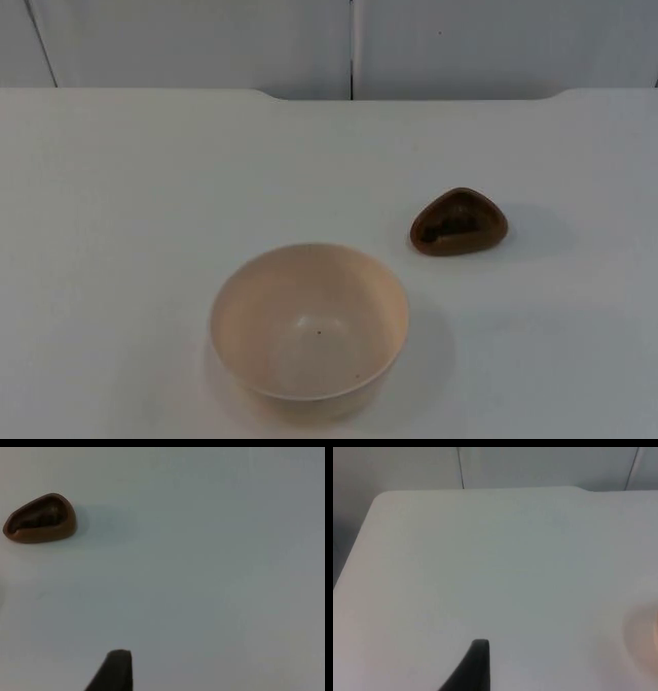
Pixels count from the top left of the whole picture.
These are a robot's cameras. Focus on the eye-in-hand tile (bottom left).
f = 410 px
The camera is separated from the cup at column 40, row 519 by 529 mm.
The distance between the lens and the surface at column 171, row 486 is 612 mm.
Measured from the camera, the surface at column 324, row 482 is 611 mm away.
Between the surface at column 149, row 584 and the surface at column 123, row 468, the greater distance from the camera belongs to the surface at column 123, row 468.
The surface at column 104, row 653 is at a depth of 431 mm.
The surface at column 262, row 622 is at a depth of 453 mm.
